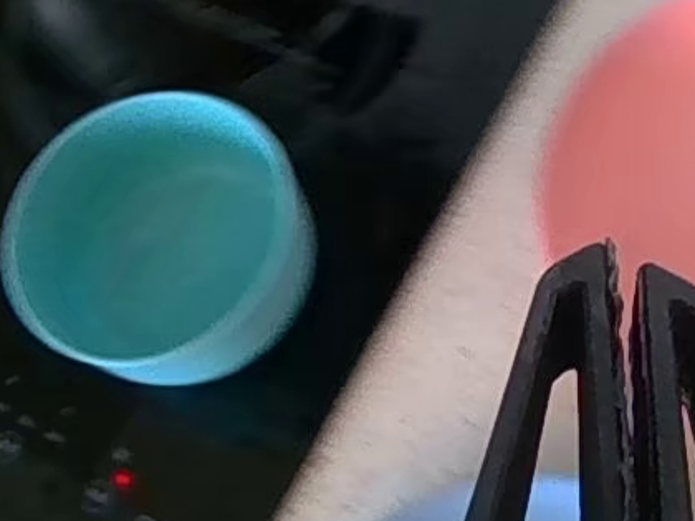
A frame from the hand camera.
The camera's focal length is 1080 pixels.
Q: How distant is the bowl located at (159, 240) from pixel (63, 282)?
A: Approximately 44 mm.
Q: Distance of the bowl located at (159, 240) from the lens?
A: Approximately 484 mm.
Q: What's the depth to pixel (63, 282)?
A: Approximately 469 mm.
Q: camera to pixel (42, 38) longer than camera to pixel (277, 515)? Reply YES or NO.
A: YES.
